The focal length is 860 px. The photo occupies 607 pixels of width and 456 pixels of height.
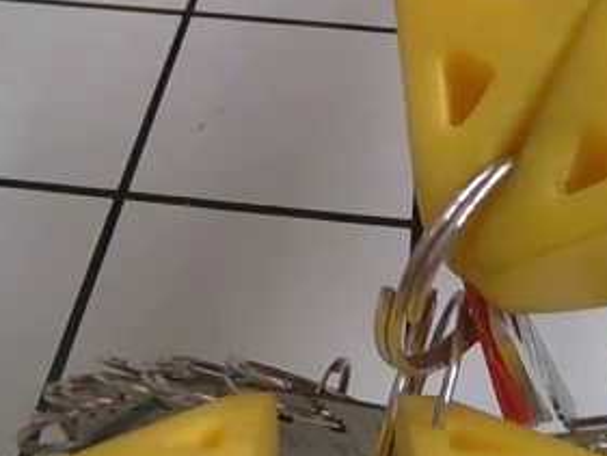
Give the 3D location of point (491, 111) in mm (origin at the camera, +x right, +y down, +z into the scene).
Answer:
(16, -10, 72)

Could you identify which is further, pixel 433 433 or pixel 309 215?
pixel 309 215

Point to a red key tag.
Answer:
(493, 357)

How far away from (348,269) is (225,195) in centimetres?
5.1

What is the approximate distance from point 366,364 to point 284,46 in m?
0.144

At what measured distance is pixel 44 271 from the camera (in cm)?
27.3

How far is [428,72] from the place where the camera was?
7.6 cm

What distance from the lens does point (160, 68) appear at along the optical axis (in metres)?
0.332

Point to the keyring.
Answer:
[156, 387]

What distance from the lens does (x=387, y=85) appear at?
0.325 m

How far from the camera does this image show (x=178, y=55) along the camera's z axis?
338 mm

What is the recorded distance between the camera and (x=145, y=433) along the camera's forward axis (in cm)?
8.5

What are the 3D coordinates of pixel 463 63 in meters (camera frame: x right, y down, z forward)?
(0.014, -0.015, 0.074)

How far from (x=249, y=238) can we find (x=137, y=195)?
0.142ft

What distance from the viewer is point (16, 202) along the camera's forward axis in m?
0.290

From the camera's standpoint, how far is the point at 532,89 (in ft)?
0.231
